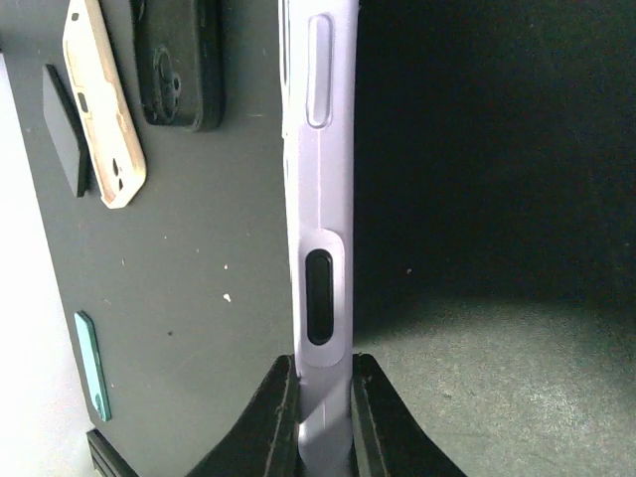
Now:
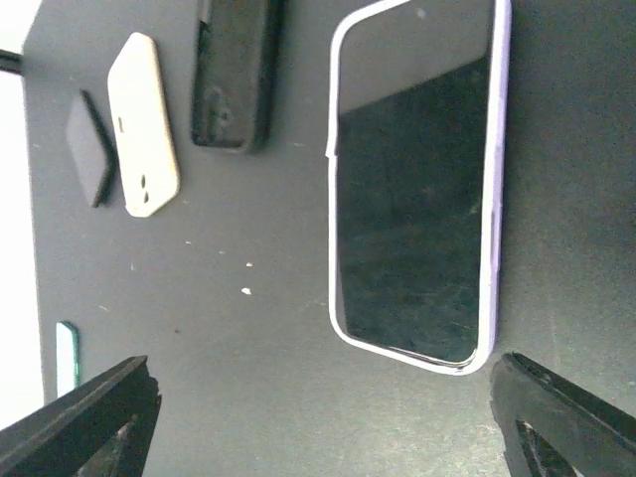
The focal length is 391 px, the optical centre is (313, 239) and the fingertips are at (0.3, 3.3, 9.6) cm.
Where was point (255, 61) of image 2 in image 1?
[192, 8]
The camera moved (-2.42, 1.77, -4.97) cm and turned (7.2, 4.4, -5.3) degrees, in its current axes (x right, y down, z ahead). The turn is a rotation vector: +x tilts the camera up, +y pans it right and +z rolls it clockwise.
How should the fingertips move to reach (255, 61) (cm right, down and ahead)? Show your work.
Same point in image 1: (192, 8)
Lens distortion: small
Corrected for the turn = (192, 8) rotated by (-7.2, -4.4, 5.3) degrees = (186, 55)
Parallax in x = 186 - 255 = -69 px
Pixels from centre = 186 - 313 = -127 px
Depth = (focal length · move right - pixels from centre · move ahead) / parallax = (391 · (-2.42) - (-127) · (-4.97)) / (-69) = (-946.22 - 631.19) / (-69) = -1577.41 / (-69) = 22.9 cm
Right of the camera = (x - centre x) · depth / focal length = (255 - 313) · 22.9 / 391 = -3.4 cm
Down from the camera = (y - centre y) · depth / focal length = (61 - 239) · 22.9 / 391 = -10.4 cm
From the fingertips = (right, down, depth) - fingertips = (-3.4, -10.4, 22.9) - (0.3, 3.3, 9.6) = (-3.7, -13.7, 13.3) cm
Would the fingertips close on that exact spot? no
